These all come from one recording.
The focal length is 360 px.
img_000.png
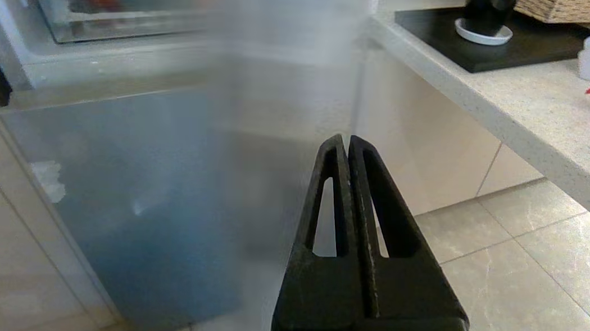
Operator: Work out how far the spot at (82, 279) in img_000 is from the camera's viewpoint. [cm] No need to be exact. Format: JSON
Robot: {"estimate_cm": 85}
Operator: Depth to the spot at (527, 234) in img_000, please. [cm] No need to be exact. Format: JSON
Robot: {"estimate_cm": 129}
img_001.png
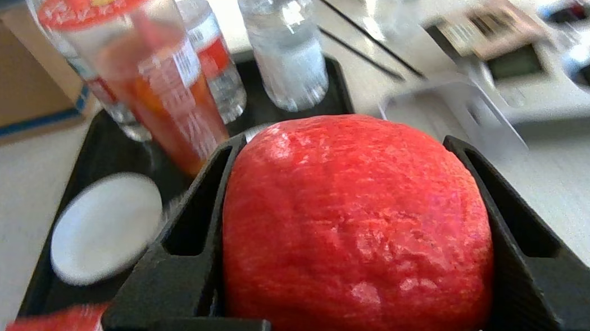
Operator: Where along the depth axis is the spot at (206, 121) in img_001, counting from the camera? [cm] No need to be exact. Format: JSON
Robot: {"estimate_cm": 34}
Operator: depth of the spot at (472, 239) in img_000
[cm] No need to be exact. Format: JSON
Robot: {"estimate_cm": 126}
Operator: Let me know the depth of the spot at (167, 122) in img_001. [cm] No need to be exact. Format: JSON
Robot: {"estimate_cm": 32}
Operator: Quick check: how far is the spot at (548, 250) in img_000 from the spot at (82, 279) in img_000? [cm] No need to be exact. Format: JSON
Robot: {"estimate_cm": 146}
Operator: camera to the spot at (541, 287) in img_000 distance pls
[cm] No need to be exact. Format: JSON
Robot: {"estimate_cm": 113}
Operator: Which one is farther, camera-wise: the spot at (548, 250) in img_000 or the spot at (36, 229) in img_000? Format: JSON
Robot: {"estimate": "spot at (548, 250) in img_000"}
